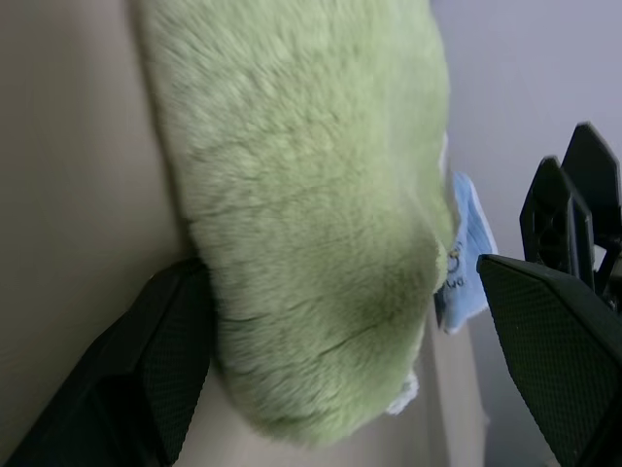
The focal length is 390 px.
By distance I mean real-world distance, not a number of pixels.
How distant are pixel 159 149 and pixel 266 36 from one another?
0.103ft

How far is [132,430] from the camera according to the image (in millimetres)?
59

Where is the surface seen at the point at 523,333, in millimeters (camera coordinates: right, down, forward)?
(45, 21, 80)

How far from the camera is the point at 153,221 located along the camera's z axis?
0.080 meters

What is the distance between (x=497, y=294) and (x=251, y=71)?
7.3 cm

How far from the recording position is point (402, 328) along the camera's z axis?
9.7 centimetres

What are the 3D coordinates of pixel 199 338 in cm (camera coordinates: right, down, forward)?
(-2.2, 2.0, 7.4)

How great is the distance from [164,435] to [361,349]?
4.5 cm

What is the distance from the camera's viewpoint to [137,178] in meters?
0.077

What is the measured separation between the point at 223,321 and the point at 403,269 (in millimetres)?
46

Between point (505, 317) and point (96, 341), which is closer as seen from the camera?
point (96, 341)

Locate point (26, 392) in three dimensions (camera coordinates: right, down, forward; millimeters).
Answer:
(-47, 26, 62)

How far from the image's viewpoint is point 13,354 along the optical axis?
0.200 ft

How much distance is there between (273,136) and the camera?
7.4 centimetres

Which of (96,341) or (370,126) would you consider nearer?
(96,341)

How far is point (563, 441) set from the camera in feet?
0.222

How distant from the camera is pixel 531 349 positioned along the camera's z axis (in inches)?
3.05

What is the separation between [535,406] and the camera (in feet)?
0.250

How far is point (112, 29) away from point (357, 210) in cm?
6.1

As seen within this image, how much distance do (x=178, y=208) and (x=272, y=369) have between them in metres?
0.040
